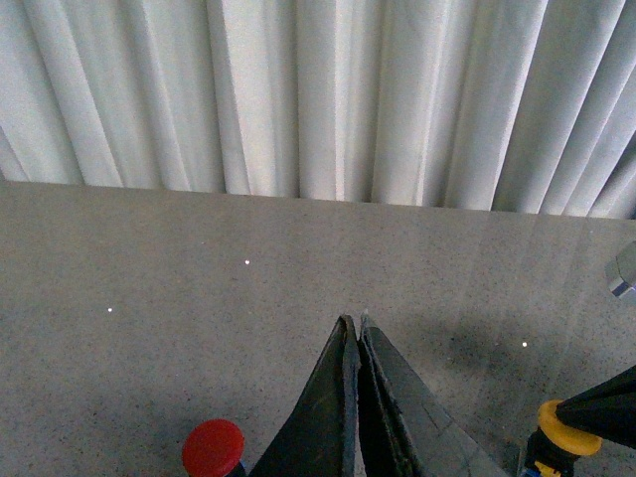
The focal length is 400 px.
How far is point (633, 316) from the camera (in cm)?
46.3
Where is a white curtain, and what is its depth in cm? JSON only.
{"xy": [318, 99], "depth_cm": 61.6}
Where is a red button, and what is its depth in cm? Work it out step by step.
Location: (214, 448)
Edge pixels: (183, 447), (243, 447)
Span in the image = 243 − 183 = 60 px
Actual span ≈ 3.8 cm
Distance from the camera = focal length × actual span ÷ span in the image = 400 × 3.8 ÷ 60 = 25.3 cm
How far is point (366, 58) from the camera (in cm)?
60.4
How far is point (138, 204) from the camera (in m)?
0.720
